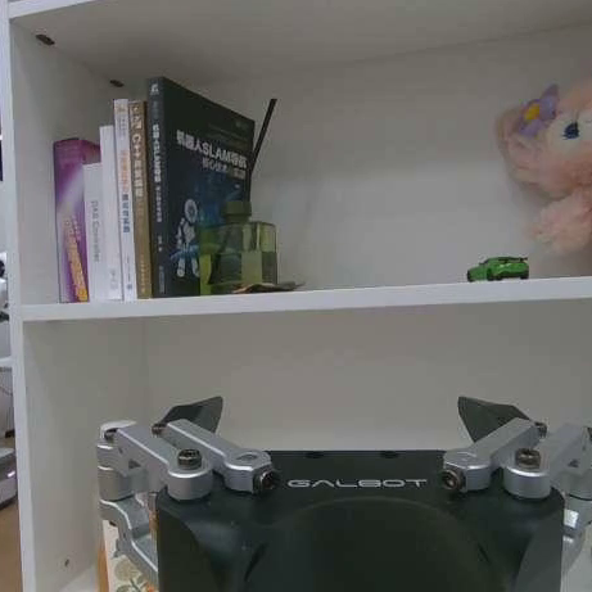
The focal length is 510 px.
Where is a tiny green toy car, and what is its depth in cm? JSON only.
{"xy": [500, 267], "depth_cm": 49.5}
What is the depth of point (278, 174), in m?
0.748
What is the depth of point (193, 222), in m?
0.633
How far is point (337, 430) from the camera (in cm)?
73.0
